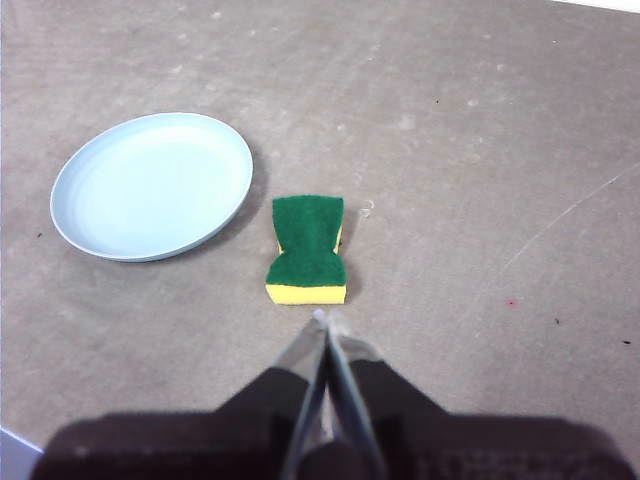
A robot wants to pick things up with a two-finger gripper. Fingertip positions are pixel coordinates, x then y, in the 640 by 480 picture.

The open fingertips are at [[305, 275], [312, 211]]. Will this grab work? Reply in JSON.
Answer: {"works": false, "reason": "finger_hits_object"}

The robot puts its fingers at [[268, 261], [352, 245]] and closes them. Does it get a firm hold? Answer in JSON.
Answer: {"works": true}

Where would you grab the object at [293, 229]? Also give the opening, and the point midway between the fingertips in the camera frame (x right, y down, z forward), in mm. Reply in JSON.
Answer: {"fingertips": [[267, 254], [349, 253]], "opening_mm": 76, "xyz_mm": [-18, 14, 415]}

